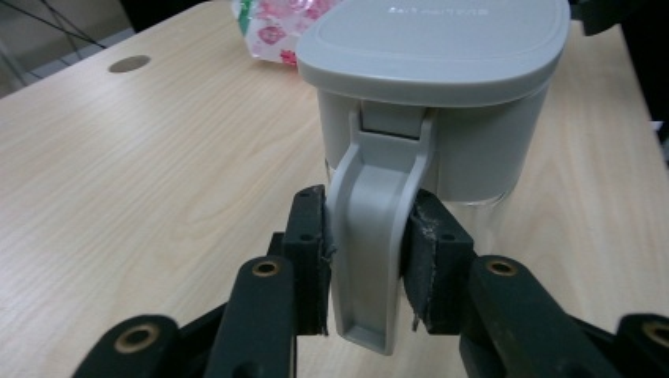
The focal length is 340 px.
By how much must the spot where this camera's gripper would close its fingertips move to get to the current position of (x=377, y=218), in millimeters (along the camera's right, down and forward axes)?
(1, 0, -26)

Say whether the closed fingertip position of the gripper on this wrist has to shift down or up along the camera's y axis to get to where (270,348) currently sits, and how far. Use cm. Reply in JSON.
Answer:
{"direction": "down", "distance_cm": 1.6}

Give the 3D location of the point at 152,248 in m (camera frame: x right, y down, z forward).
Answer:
(-0.106, 0.034, 0.198)

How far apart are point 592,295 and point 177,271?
20.5 cm

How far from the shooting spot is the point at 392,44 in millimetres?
85

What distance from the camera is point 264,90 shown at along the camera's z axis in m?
0.329

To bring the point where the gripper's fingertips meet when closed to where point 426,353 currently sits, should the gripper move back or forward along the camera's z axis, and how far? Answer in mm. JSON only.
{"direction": "forward", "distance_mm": 30}

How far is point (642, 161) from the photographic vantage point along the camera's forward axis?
0.711ft

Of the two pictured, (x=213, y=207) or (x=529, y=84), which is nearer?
(x=529, y=84)

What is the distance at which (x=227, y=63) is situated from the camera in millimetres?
386

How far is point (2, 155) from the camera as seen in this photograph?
0.935 feet

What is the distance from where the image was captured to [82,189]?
0.794 ft

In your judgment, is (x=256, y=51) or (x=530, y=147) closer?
(x=530, y=147)

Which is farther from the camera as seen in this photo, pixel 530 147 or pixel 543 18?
pixel 530 147

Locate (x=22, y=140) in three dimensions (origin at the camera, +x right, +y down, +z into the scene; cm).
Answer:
(-27.5, -4.3, 29.9)

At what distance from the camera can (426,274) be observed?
7.8cm

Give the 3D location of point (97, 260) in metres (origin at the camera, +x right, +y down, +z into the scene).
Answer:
(-0.136, 0.041, 0.194)

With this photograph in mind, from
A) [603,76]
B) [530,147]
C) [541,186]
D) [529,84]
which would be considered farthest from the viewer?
[603,76]

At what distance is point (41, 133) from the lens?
1.009 ft

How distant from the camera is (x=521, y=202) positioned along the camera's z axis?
0.200 m

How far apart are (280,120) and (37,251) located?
18.3 centimetres

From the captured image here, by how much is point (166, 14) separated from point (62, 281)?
1.454 m

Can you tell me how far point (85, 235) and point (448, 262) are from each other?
224 millimetres

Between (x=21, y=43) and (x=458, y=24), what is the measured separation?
1780mm

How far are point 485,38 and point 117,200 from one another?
24.0 centimetres

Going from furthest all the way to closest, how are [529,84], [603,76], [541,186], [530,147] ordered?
[603,76] → [530,147] → [541,186] → [529,84]

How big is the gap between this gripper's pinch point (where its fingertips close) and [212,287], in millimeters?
105
